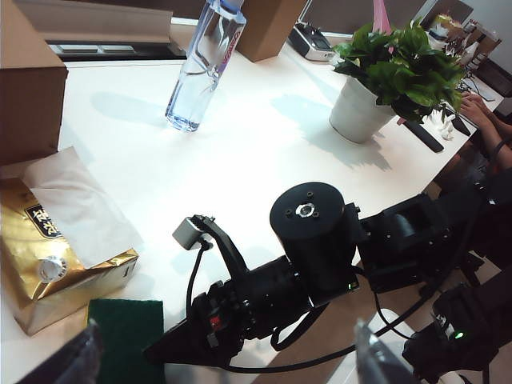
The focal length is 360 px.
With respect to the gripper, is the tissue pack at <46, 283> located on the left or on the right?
Pretty sure it's left.
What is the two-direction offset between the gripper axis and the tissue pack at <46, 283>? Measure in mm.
It's 171mm left and 133mm down.
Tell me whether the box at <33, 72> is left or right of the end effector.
Left.
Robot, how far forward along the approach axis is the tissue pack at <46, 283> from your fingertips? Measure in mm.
Close to 162mm.
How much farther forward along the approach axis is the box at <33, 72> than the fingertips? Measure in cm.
Something like 24.2cm.
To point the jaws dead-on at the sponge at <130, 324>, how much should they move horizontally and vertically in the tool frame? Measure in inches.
Move the gripper 4.4in left and 7.3in down.
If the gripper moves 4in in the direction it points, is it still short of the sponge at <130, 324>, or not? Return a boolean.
True
